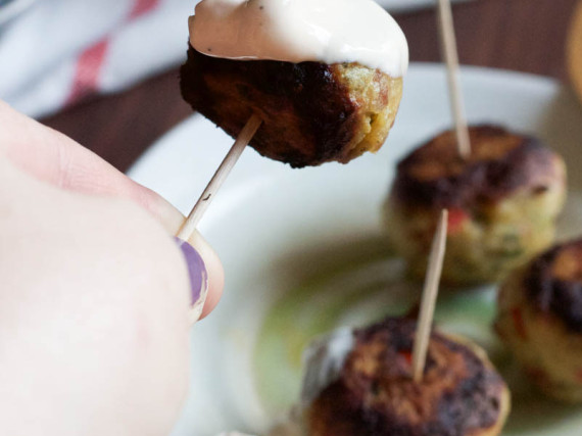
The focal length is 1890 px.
* **foreground pick, the meatball on toothpick at pixel (475, 191) vs the charred meatball at pixel (295, 66):** charred meatball
* **depth at the wooden toothpick at pixel (450, 67) (inches):** 18
